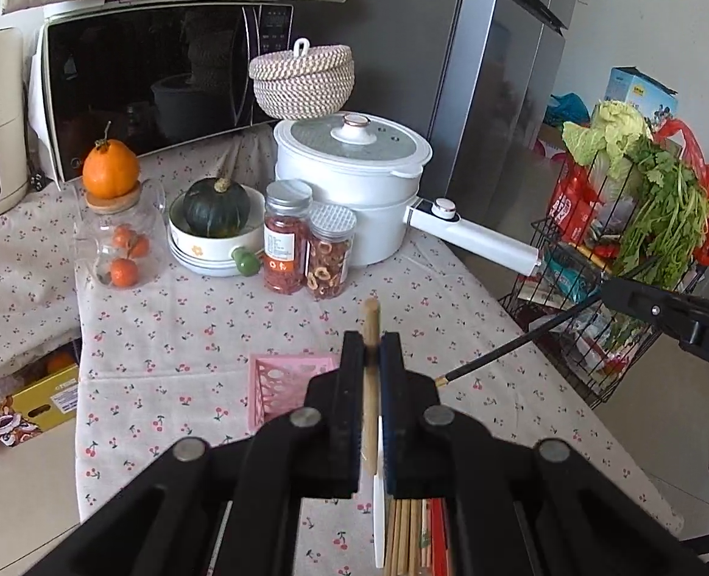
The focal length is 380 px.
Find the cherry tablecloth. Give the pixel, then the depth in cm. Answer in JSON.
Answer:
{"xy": [192, 347], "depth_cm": 41.8}

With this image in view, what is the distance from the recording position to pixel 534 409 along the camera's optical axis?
0.411 meters

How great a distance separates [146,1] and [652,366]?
192.7 cm

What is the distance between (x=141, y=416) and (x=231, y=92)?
0.538 m

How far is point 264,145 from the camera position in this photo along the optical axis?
0.760 meters

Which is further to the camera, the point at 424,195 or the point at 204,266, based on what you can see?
the point at 424,195

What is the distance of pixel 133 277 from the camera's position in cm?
45.9

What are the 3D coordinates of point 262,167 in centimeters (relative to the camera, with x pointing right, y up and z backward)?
(-20.3, 26.1, -77.2)

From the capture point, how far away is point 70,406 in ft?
1.811

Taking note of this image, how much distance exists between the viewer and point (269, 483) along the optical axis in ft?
0.202

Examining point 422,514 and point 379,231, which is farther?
point 379,231

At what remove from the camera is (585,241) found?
1.668 ft

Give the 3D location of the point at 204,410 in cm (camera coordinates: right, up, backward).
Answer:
(-15.9, -13.3, -36.4)

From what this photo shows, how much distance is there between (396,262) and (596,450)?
0.414 metres

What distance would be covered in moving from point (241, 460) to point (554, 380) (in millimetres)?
481

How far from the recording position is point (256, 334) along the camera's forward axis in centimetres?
45.2

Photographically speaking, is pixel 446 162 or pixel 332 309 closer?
pixel 332 309

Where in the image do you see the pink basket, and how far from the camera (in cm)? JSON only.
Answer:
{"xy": [289, 386], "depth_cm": 33.6}

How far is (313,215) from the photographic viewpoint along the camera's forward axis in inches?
17.91
